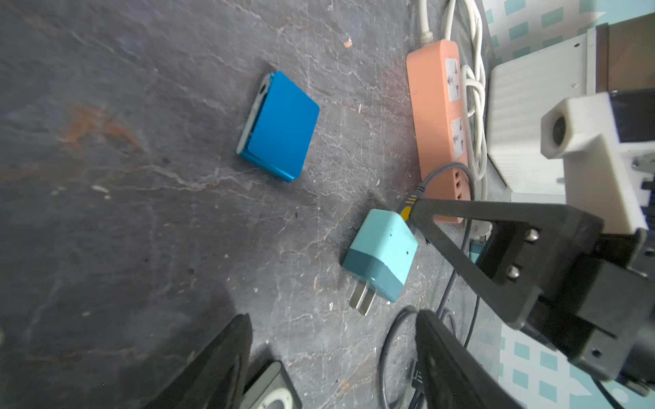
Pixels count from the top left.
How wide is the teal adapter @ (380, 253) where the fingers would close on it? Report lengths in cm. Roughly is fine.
4 cm
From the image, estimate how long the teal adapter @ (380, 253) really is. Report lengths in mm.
66 mm
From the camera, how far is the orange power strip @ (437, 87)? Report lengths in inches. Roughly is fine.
8 in
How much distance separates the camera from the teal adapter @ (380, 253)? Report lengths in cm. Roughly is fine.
14 cm
